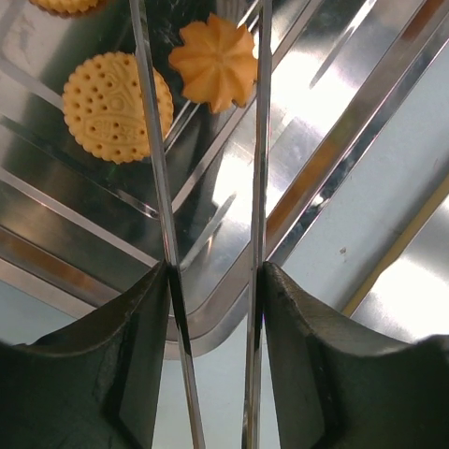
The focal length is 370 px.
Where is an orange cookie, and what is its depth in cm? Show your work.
Position in the image: (215, 63)
Endpoints: (199, 22), (231, 100)
Apparent span = sqrt((231 - 199)**2 + (100 - 22)**2) = 84 px
Actual span ~ 3.8 cm
Distance = focal length * actual span / apparent span = 370 * 3.8 / 84 = 16.7 cm
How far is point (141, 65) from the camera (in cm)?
16.4
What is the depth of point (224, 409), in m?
0.232
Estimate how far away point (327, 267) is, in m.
0.217
